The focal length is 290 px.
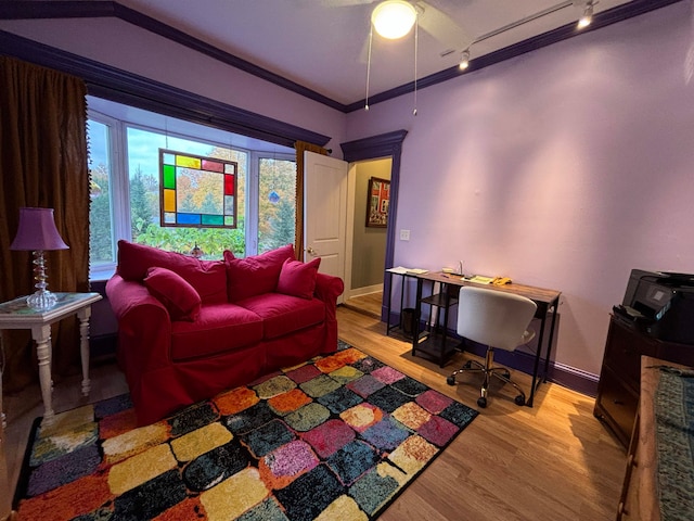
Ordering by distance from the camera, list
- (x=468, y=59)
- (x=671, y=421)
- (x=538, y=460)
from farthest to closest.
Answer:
(x=468, y=59) > (x=538, y=460) > (x=671, y=421)

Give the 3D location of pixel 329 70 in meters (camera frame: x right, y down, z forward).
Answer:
(-0.19, -2.03, 3.09)

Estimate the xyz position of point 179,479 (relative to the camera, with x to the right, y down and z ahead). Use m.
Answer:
(-0.81, 1.06, 1.40)

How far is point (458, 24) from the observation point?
2293 millimetres

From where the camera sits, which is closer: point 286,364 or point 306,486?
point 306,486

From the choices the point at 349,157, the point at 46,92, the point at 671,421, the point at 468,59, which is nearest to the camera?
the point at 671,421

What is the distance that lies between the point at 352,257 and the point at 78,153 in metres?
3.44

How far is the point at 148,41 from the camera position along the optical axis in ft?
8.05

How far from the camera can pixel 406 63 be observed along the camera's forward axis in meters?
2.90

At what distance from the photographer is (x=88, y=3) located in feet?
6.99

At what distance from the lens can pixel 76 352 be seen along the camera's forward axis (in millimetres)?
2297

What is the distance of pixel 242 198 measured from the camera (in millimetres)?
3807

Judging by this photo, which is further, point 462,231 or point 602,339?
point 462,231

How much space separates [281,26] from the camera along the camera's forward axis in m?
2.42

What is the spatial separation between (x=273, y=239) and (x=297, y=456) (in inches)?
117

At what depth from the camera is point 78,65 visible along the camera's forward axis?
7.11 feet

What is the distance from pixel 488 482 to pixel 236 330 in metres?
1.77

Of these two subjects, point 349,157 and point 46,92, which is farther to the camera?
point 349,157

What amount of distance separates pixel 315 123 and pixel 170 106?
169 centimetres

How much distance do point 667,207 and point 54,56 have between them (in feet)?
14.6

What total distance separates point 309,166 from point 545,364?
10.4ft

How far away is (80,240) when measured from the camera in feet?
7.39

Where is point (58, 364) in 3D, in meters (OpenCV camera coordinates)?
(-2.21, 0.79, 2.21)
